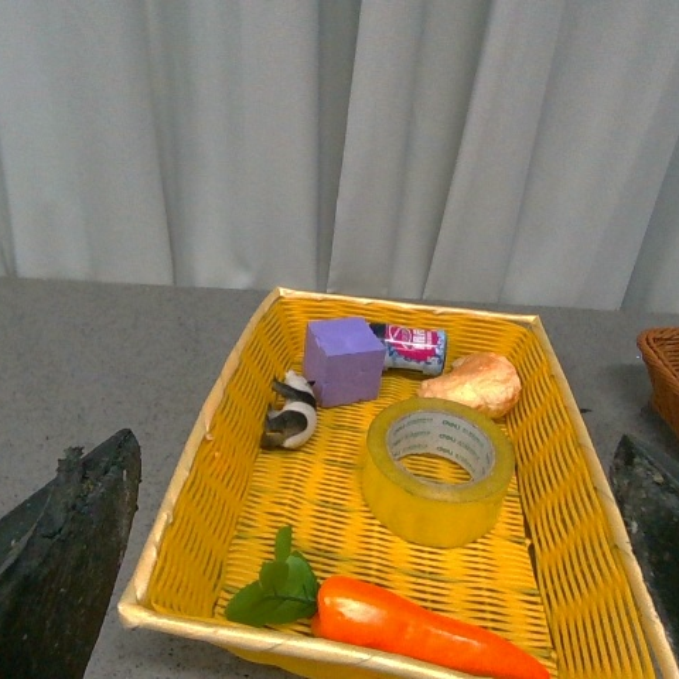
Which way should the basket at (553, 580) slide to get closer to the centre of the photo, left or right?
Left
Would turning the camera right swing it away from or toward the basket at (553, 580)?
Toward
